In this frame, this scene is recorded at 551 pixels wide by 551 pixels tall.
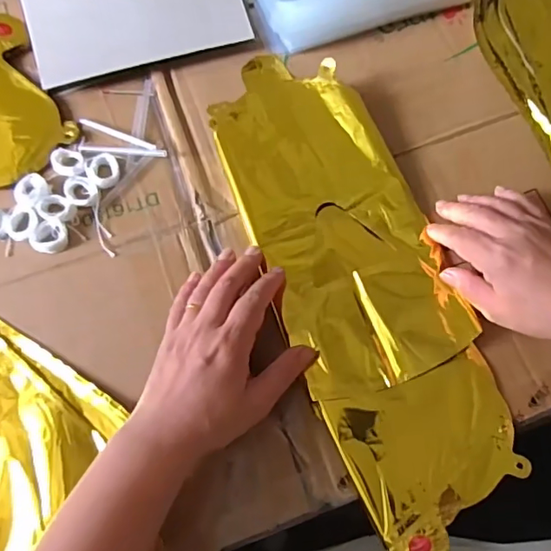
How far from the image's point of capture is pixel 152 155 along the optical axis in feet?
1.585

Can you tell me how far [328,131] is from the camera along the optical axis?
0.456 meters

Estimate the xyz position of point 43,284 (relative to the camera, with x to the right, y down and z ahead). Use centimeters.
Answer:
(-18.0, 0.9, 45.7)

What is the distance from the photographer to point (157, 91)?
0.519 meters

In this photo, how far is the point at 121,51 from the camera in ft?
1.746

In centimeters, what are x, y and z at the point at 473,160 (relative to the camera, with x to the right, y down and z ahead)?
(17.6, -10.2, 44.2)

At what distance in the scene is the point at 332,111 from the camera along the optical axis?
1.511 ft

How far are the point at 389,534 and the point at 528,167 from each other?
321 mm

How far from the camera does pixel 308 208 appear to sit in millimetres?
439

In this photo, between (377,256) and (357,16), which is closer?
(377,256)

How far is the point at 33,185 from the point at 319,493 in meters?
0.348

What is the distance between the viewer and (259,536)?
14.36 inches

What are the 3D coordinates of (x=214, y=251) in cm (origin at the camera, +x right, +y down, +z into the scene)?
(-4.5, -1.9, 44.3)

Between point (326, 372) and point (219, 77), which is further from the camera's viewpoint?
point (219, 77)

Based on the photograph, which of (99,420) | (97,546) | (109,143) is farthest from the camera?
(109,143)

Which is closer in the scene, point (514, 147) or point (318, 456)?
point (318, 456)

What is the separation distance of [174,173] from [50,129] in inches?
4.78

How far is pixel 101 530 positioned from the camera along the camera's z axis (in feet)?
1.002

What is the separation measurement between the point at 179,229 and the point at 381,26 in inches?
11.11

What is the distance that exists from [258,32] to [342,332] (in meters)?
0.317

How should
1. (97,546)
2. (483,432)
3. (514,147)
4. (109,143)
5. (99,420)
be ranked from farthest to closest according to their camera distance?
(109,143), (514,147), (99,420), (483,432), (97,546)

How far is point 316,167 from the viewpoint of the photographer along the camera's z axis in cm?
44.9

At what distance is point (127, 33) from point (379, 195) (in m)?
0.294
